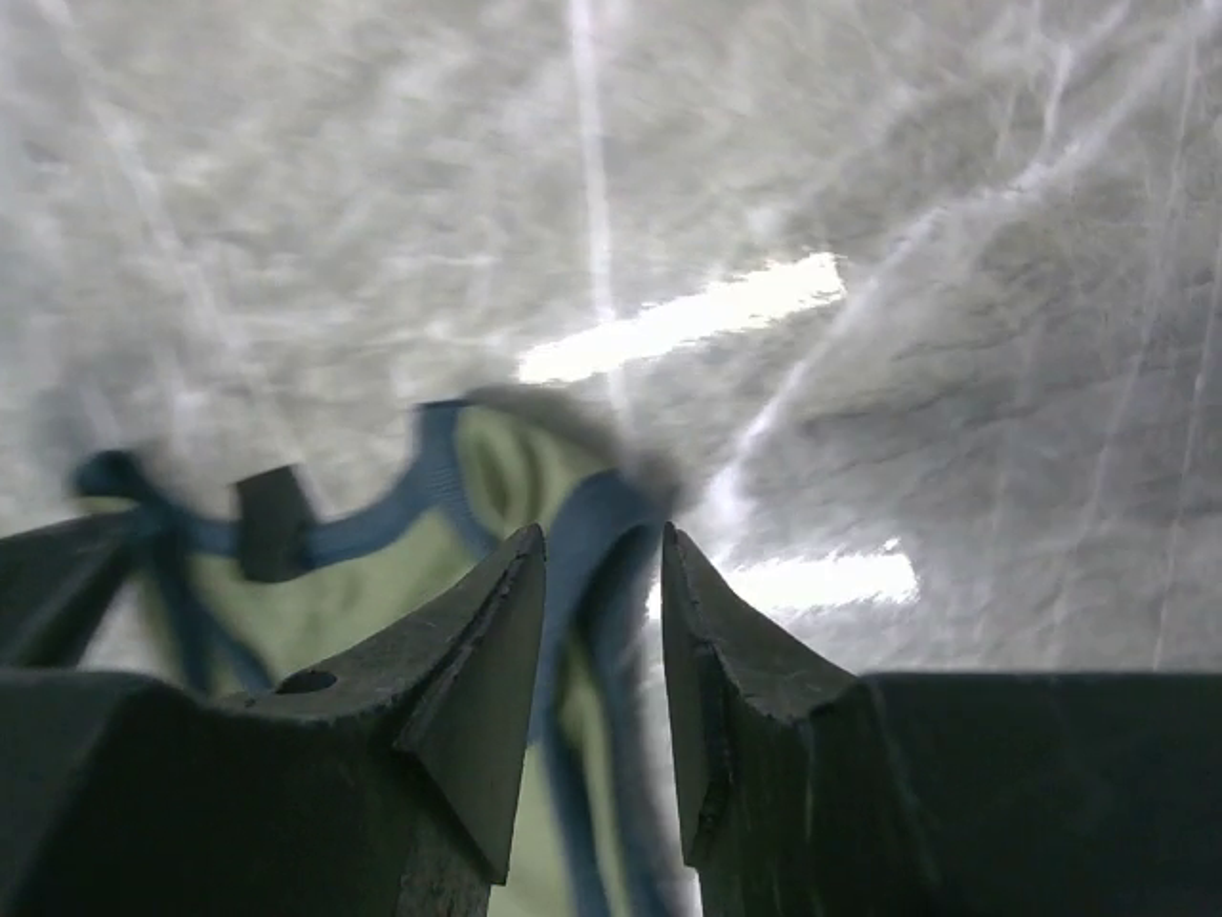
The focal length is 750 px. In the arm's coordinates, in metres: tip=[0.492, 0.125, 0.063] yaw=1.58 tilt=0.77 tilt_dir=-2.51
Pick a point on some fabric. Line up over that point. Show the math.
Fabric: pixel (489, 472)
Where the gripper would land: (700, 482)
Offset right in the picture ≈ -0.061 m
Offset up in the picture ≈ -0.003 m
Picture right, in the arm's axes = (cos(yaw), sin(yaw)) = (cos(1.58), sin(1.58)) = (-0.009, 1.000)
Picture up, in the arm's axes = (-sin(yaw), cos(yaw)) = (-1.000, -0.009)
Move = offset right · picture right + offset up · picture up = -0.061 · (-0.009, 1.000) + (-0.003) · (-1.000, -0.009) = (0.004, -0.061) m
Goal = tip + move = (0.492, 0.125) + (0.004, -0.061) = (0.496, 0.064) m
Distance to move = √(0.004² + (-0.061)²) = 0.061 m
Lined up to begin with (within 0.02 m)? 0.061 ≥ 0.02, so no
